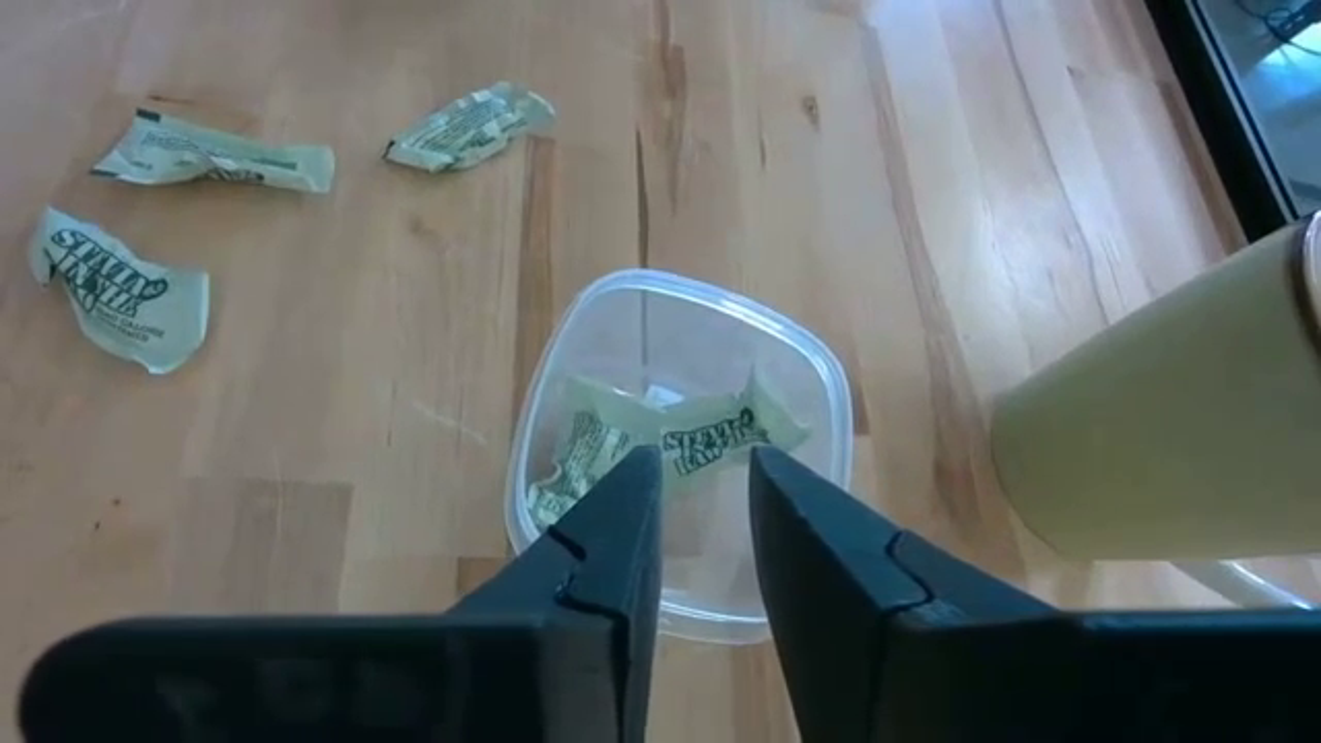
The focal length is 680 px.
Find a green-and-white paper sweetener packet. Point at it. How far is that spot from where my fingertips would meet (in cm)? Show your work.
Where the fingertips would meet: pixel (723, 482), depth ≈ 10.9 cm
Green-and-white paper sweetener packet: pixel (139, 300), depth ≈ 18.5 cm
Ahead = object depth − fingertip depth = 18.5 − 10.9 = 7.6 cm
Right of the fingertips ≈ -15.4 cm
Down from the fingertips ≈ -3.7 cm
Total distance = √(ahead² + right² + down²) = √(7.6² + (-15.4)² + (-3.7)²) = 17.6 cm
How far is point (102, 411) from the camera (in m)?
0.179
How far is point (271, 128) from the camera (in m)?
0.225
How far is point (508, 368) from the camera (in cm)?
21.9
